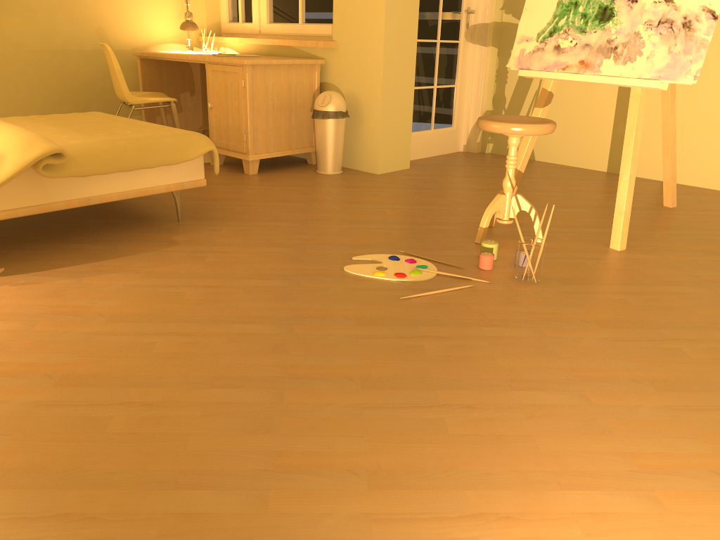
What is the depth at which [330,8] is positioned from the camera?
4386 millimetres

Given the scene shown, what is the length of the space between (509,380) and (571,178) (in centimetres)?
297

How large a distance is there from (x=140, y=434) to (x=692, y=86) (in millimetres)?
4069

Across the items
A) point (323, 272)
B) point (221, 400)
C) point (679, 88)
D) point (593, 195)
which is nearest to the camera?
point (221, 400)

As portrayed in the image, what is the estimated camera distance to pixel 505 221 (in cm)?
291

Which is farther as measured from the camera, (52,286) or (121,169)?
(121,169)

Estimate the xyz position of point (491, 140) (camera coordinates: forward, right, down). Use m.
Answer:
(5.17, 1.09, -1.08)

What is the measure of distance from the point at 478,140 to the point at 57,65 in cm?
324

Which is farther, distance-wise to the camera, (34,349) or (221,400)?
(34,349)

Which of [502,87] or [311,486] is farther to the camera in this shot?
[502,87]

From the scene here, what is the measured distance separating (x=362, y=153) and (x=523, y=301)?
2.32 m

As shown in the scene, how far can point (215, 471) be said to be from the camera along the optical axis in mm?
1320

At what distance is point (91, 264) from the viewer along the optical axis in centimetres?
245

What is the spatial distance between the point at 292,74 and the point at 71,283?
2.41 metres

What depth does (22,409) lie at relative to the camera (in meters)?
1.51

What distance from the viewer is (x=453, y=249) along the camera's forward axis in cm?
278

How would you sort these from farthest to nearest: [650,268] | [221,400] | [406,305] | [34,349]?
[650,268]
[406,305]
[34,349]
[221,400]

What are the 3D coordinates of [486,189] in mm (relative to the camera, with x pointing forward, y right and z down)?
(3920, 793, -506)

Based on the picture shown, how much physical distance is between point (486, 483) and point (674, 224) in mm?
2502

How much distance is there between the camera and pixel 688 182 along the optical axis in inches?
166

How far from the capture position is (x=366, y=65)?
4.09 metres

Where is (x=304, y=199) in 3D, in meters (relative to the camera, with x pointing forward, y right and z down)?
(3.54, -0.31, -0.40)

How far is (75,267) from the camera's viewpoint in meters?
2.42
